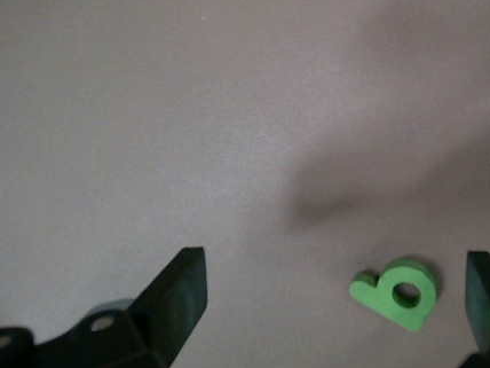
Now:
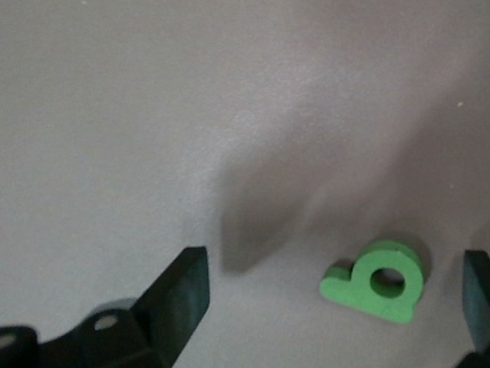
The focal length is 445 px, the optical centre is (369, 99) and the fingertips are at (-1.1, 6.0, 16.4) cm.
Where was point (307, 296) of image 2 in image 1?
[337, 293]
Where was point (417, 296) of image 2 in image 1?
[429, 310]
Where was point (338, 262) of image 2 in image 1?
[367, 270]
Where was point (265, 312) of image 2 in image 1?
[297, 299]
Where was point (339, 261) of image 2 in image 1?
[368, 270]
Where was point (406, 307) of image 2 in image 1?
[418, 318]
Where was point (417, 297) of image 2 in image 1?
[428, 311]
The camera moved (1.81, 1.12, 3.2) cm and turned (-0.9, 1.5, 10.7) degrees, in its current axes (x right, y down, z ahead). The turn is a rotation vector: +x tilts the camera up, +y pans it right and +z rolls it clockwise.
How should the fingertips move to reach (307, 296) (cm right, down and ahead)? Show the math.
Same point in image 1: (337, 293)
Lens distortion: small
With the camera's turn undone = (337, 293) rotated by (0.9, -1.5, -10.7) degrees = (361, 289)
Parallax in x = 361 − 307 = 54 px
Pixels from centre = 361 − 369 = -8 px
Depth = (focal length × move right − pixels from centre × move ahead) / parallax = (445 × 1.81 − (-8) × 3.2) / 54 = (805.45 − (-25.6)) / 54 = 831.05 / 54 = 15.4 cm
Right of the camera = (x − centre x) × depth / focal length = (307 − 369) × 15.4 / 445 = -2.1 cm
Down from the camera = (y − centre y) × depth / focal length = (296 − 99) × 15.4 / 445 = 6.8 cm
From the fingertips = (right, down, depth) − fingertips = (-2.1, 6.8, 15.4) − (-1.1, 6.0, 16.4) = (-1.0, 0.8, -1.0) cm
Between the fingers? yes
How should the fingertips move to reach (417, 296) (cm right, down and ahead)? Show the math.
Same point in image 1: (429, 310)
Lens distortion: small
With the camera's turn undone = (429, 310) rotated by (0.9, -1.5, -10.7) degrees = (454, 287)
Parallax in x = 454 − 417 = 37 px
Pixels from centre = 454 − 369 = 85 px
Depth = (focal length × move right − pixels from centre × move ahead) / parallax = (445 × 1.81 − 85 × 3.2) / 37 = (805.45 − 272) / 37 = 533.45 / 37 = 14.4 cm
Right of the camera = (x − centre x) × depth / focal length = (417 − 369) × 14.4 / 445 = 1.6 cm
Down from the camera = (y − centre y) × depth / focal length = (296 − 99) × 14.4 / 445 = 6.4 cm
From the fingertips = (right, down, depth) − fingertips = (1.6, 6.4, 14.4) − (-1.1, 6.0, 16.4) = (2.7, 0.4, -2.0) cm
Between the fingers? maybe
